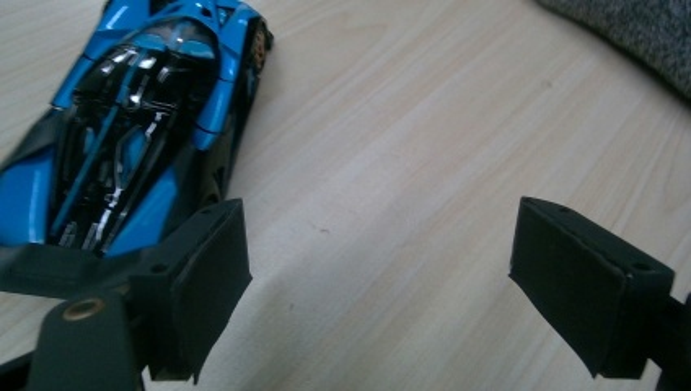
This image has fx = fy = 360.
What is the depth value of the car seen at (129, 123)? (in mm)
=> Measured from the camera, the car seen at (129, 123) is 121 mm away.
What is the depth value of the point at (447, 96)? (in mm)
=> Measured from the camera, the point at (447, 96) is 182 mm away.
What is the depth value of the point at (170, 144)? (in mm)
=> Measured from the camera, the point at (170, 144) is 124 mm away.
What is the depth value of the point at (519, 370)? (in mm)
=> Measured from the camera, the point at (519, 370) is 130 mm away.
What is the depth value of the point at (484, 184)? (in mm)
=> Measured from the camera, the point at (484, 184) is 162 mm away.
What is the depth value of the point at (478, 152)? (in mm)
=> Measured from the camera, the point at (478, 152) is 169 mm away.
